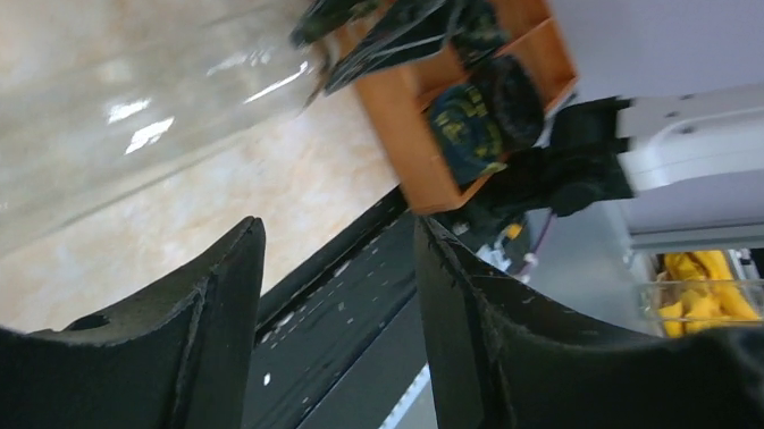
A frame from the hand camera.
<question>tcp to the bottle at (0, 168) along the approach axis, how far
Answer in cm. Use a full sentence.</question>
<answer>The remaining forward travel before the fingers are even with the bottle at (0, 168) is 7.6 cm.</answer>
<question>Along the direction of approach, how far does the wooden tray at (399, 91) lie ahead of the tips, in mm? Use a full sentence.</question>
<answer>The along-axis distance from the fingertips to the wooden tray at (399, 91) works out to 219 mm.</answer>
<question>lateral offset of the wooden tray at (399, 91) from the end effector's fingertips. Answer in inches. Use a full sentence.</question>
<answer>The left-right offset of the wooden tray at (399, 91) with respect to the end effector is 1.9 in to the right.</answer>
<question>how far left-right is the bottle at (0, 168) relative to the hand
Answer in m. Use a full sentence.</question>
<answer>Relative to the jaws, the side-to-side position of the bottle at (0, 168) is 0.171 m to the left.</answer>
